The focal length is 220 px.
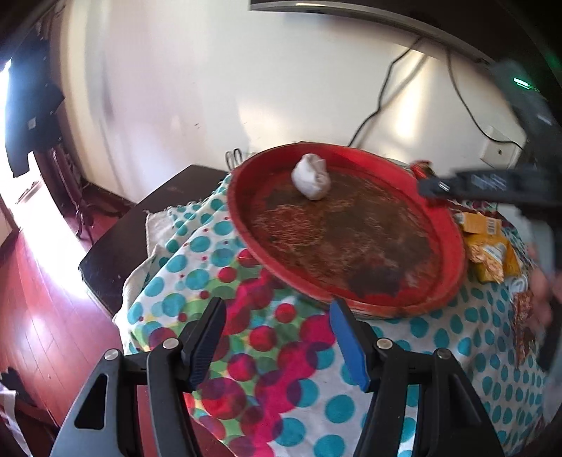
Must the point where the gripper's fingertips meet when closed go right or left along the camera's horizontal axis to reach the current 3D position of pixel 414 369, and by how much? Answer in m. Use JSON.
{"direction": "right", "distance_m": 0.053}

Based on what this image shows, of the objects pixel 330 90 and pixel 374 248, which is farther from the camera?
pixel 330 90

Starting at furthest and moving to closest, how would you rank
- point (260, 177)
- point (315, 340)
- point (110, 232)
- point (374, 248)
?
1. point (110, 232)
2. point (260, 177)
3. point (374, 248)
4. point (315, 340)

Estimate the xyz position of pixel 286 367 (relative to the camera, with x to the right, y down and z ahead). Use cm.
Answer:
(0.7, 9.6, 14.7)

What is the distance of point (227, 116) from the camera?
0.494m

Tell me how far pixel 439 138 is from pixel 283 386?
49.3 cm

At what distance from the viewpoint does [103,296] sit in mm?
310

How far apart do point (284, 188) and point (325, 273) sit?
152mm

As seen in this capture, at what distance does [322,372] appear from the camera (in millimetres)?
144

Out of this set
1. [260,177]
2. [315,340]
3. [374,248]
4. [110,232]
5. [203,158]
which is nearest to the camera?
[315,340]

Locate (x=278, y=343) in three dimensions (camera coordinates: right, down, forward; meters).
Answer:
(0.001, 0.081, 0.160)

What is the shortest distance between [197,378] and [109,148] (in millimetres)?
1317

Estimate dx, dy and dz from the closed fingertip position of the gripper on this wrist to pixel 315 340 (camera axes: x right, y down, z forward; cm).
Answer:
(3.2, 4.6, 3.3)

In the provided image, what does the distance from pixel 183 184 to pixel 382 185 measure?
1.689 ft

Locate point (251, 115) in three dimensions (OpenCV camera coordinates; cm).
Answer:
(-6.4, -31.7, 47.1)

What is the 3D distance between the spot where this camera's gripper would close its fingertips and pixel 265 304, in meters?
0.058

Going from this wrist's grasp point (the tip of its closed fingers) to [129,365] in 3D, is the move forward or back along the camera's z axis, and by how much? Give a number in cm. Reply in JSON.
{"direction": "back", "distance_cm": 7.1}

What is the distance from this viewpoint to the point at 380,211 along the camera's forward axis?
0.950 ft

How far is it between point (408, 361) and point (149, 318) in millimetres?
196

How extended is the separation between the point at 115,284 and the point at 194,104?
51.9 centimetres

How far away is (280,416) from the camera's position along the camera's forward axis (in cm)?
11.9

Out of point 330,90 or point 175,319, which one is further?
point 330,90

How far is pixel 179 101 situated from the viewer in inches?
20.05

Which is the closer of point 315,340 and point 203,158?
point 315,340

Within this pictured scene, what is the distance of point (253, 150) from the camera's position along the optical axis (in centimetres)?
54.0

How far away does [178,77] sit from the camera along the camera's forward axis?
17.64 inches

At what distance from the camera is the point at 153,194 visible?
0.531 m
